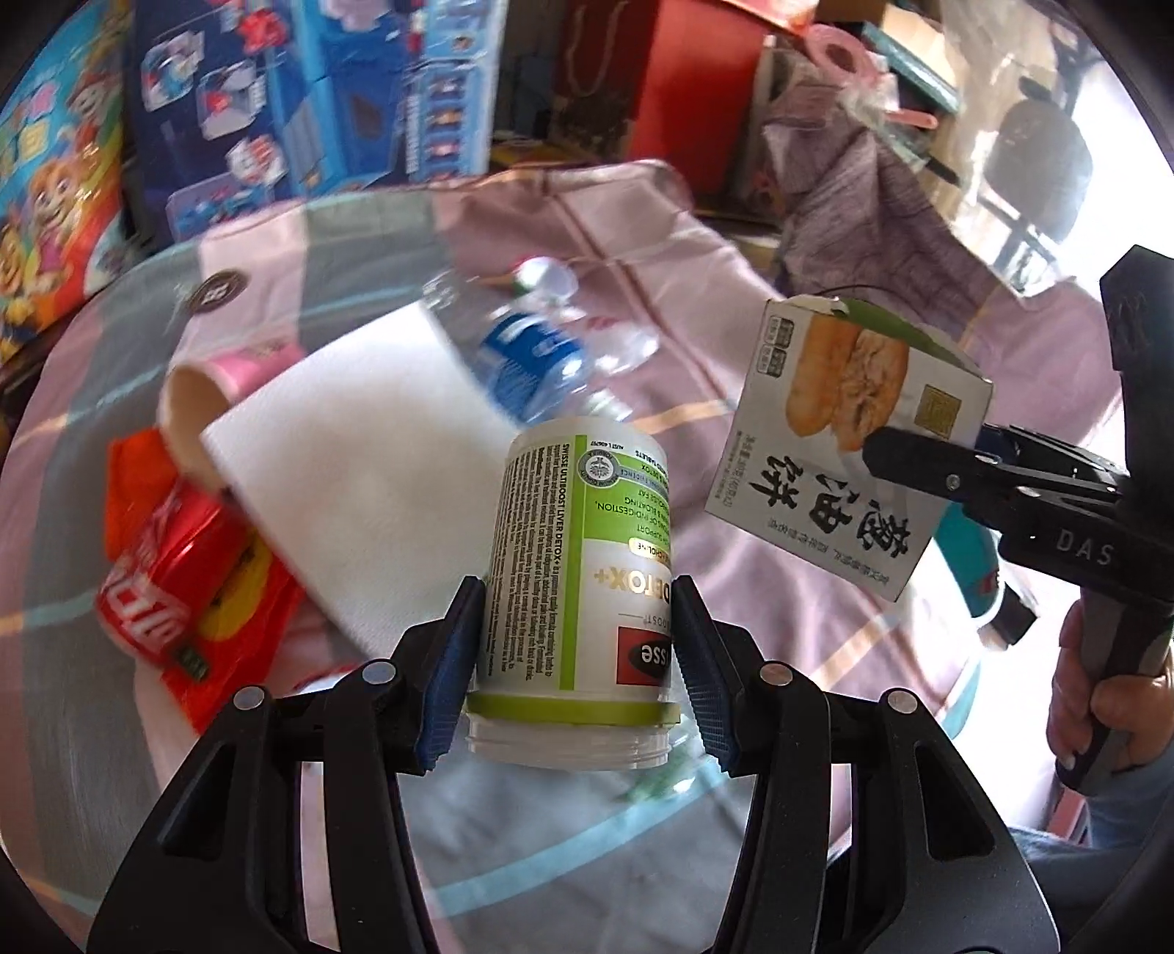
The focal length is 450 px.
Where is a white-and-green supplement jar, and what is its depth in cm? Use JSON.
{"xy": [587, 573], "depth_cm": 9.8}
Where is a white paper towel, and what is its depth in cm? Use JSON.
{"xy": [352, 470], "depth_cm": 18.3}
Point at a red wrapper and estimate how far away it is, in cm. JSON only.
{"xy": [219, 646], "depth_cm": 16.0}
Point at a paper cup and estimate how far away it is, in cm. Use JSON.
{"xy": [191, 410], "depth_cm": 17.9}
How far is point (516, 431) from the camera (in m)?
0.236
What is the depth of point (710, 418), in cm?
31.3
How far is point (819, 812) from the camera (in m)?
0.042
